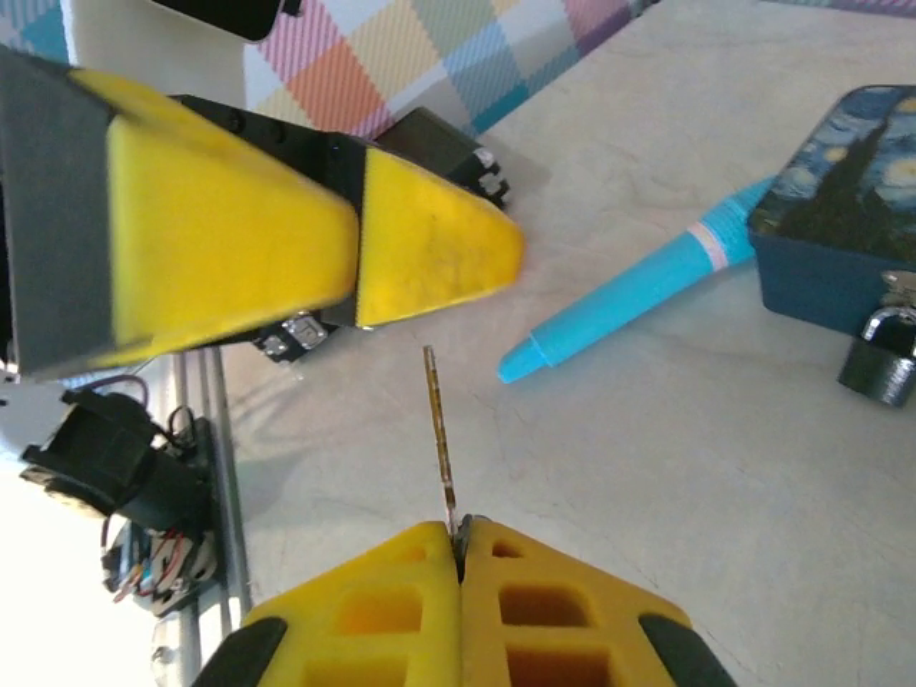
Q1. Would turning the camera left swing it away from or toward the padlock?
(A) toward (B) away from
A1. (B)

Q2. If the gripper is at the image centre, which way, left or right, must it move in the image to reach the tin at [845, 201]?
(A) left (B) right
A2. (B)

